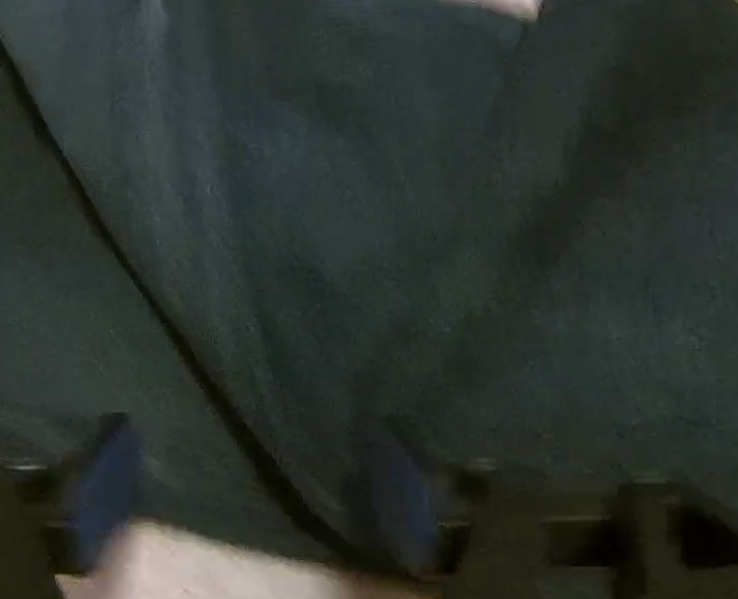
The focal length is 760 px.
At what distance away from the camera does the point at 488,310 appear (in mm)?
196

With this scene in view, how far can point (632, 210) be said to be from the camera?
0.212 meters

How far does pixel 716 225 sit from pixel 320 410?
0.129 meters

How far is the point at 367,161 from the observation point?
21.1cm

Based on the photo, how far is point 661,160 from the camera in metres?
0.221

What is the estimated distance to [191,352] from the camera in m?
0.186

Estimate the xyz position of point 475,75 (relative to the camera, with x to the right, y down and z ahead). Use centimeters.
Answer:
(3.5, -7.0, 23.2)

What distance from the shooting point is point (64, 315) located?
185 mm

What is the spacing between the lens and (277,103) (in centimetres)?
21.6

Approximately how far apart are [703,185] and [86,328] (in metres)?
0.183

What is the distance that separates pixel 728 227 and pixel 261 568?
0.163 metres

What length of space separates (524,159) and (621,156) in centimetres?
3.3

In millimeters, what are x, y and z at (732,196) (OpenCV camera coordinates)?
(114, -31, 217)

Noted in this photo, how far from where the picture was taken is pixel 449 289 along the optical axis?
0.648 ft

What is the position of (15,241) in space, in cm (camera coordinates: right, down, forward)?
(-9.6, -1.6, 19.2)

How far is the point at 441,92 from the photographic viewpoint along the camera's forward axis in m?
0.227

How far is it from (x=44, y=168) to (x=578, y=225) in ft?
0.501

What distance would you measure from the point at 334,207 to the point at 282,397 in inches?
2.12
